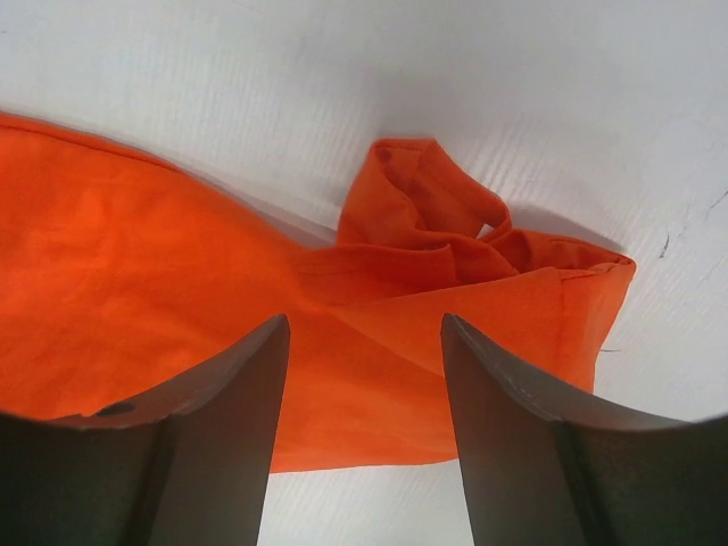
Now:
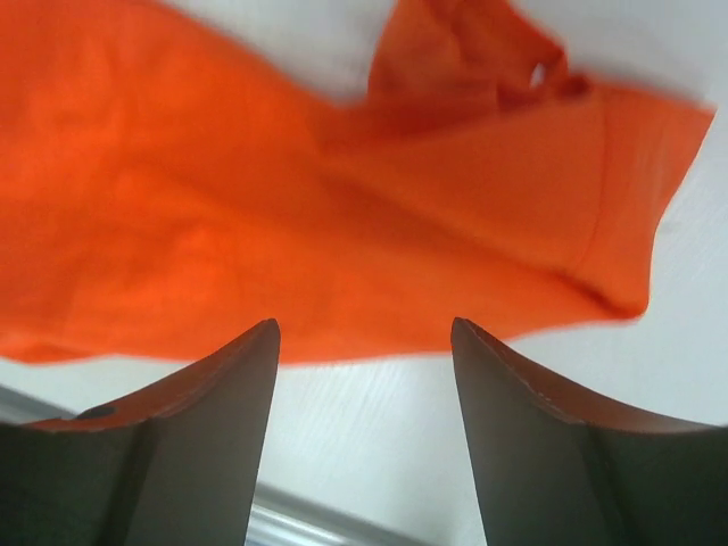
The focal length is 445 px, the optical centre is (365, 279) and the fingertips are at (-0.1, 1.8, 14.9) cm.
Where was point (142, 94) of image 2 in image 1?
[133, 233]
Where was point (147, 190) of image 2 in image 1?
[131, 315]
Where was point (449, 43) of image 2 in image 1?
[408, 208]
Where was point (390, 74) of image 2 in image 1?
[357, 229]
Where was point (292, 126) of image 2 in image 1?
[272, 267]
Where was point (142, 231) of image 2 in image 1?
[125, 350]
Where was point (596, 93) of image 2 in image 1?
[540, 259]
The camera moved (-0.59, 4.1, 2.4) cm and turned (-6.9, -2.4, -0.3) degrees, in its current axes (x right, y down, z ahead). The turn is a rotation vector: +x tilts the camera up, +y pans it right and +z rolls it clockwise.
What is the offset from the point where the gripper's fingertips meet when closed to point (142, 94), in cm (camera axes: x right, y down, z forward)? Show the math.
In image 1: (133, 233)
Lens distortion: small
With the camera's turn undone = (133, 233) rotated by (6.9, 2.4, 0.3) degrees = (152, 178)
Shift in y = 178 - 94 = 84 px
Pixels from centre = 178 - 279 = -101 px
Depth = (focal length * move down - pixels from centre * move ahead) / shift = (445 * 4.1 - (-101) * 2.4) / 84 = (1824.5 - (-242.4)) / 84 = 2066.9 / 84 = 24.6 cm
Right of the camera ~ -12.5 cm
Down from the camera ~ -10.3 cm
Offset = (right, down, depth) - fingertips = (-12.5, -10.3, 24.6) - (-0.1, 1.8, 14.9) = (-12.4, -12.1, 9.7) cm
Would closing now pinch that exact spot? no
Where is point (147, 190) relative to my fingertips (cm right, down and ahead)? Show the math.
In image 1: (131, 315)
Lens distortion: small
With the camera's turn undone = (131, 315) rotated by (6.9, 2.4, 0.3) degrees = (155, 260)
Shift in y = 260 - 190 = 70 px
Pixels from centre = 260 - 279 = -19 px
Depth = (focal length * move down - pixels from centre * move ahead) / shift = (445 * 4.1 - (-19) * 2.4) / 70 = (1824.5 - (-45.6)) / 70 = 1870.1 / 70 = 26.7 cm
Right of the camera = (x - centre x) * depth / focal length = (147 - 365) * 26.7 / 445 = -13.1 cm
Down from the camera = (y - centre y) * depth / focal length = (190 - 279) * 26.7 / 445 = -5.3 cm
Offset = (right, down, depth) - fingertips = (-13.1, -5.3, 26.7) - (-0.1, 1.8, 14.9) = (-13.0, -7.1, 11.8) cm
Would closing now pinch that exact spot? no
